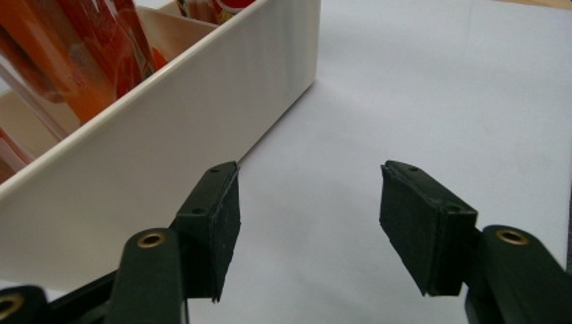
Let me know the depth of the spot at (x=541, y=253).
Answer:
6.0 centimeters.
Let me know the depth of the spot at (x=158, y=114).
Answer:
11.6 centimeters.
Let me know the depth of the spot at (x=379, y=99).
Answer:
22.5 centimeters.
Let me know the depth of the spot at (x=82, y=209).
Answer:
10.7 centimeters.
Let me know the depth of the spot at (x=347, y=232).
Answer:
16.2 centimeters.
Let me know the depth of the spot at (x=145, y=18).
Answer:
22.4 centimeters.
